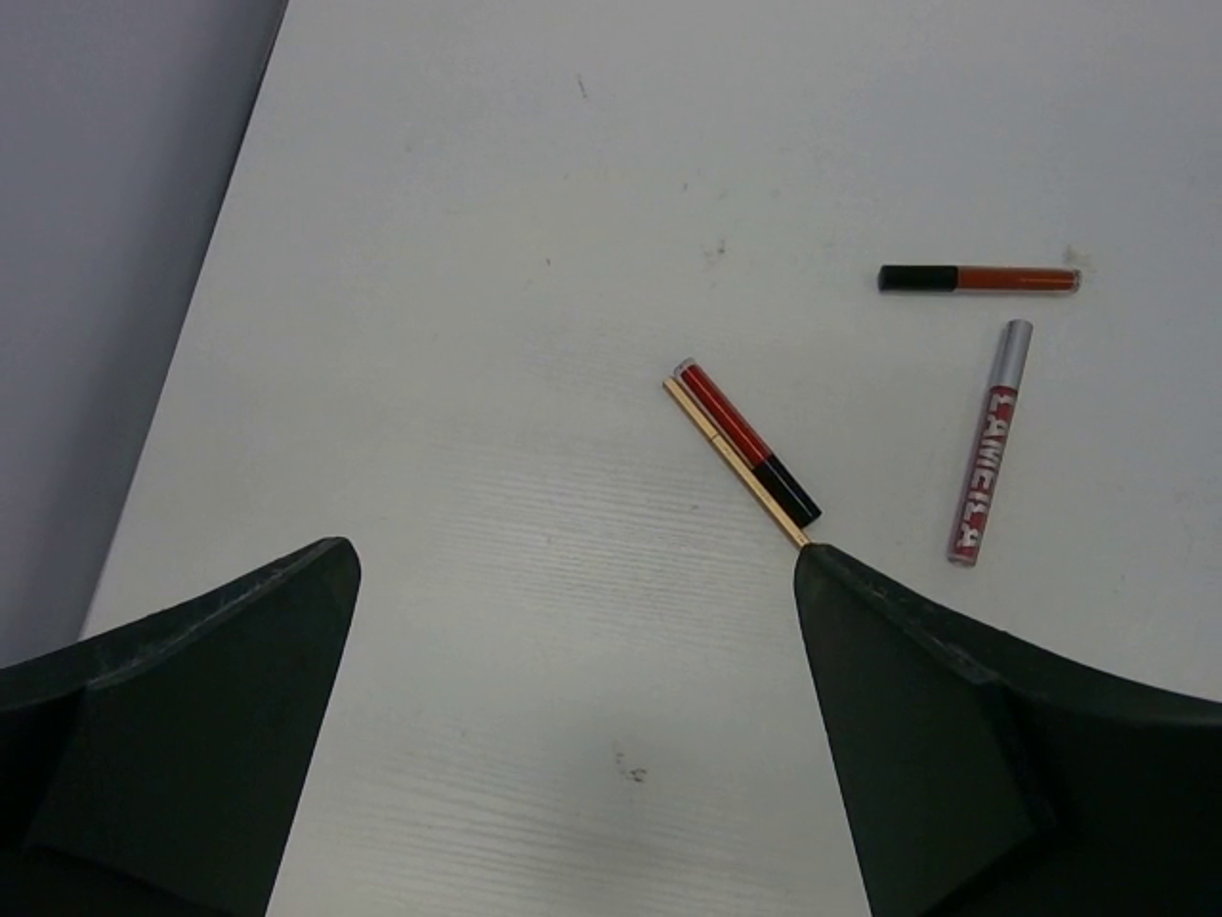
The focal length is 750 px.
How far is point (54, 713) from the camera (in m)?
0.068
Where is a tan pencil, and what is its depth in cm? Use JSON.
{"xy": [673, 386], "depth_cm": 38.6}
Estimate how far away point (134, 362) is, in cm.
41.6
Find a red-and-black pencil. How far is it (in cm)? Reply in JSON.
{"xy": [757, 453], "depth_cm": 37.1}
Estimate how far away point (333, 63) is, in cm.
44.9
